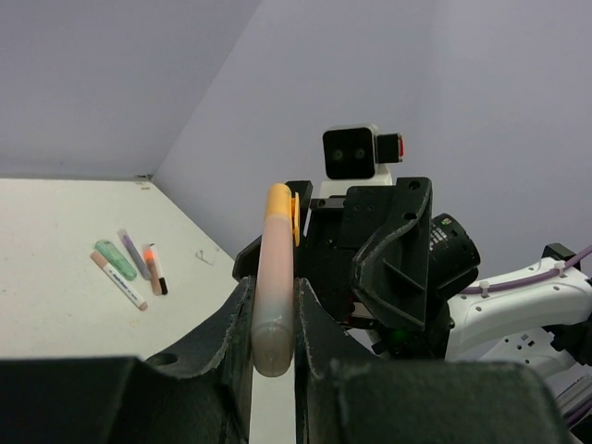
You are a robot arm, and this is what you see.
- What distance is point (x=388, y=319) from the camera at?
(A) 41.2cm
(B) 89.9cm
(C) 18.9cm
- C
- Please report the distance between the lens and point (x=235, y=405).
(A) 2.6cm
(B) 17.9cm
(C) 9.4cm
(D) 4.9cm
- C
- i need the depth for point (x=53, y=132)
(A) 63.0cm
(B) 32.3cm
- A
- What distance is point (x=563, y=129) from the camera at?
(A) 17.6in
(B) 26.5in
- B
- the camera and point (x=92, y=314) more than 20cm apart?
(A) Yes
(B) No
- A
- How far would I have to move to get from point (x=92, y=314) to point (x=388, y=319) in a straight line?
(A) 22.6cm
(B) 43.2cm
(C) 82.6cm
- B
